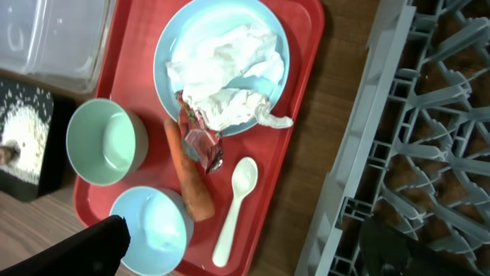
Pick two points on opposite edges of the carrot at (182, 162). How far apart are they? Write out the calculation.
Physical size ≈ 14.2 cm
Edges: (166, 120), (205, 219)
Size in pixels = sqrt((205 - 166)^2 + (219 - 120)^2) = 106 px
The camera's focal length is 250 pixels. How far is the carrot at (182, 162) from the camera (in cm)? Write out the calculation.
Distance = focal length * physical size / size in pixels = 250 * 14.2 / 106 = 33.5 cm
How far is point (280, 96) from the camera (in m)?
0.297
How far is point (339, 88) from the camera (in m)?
0.302
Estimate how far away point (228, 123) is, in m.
0.290
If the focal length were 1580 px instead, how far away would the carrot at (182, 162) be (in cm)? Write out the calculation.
Distance = focal length * physical size / size in pixels = 1580 * 14.2 / 106 = 211.7 cm
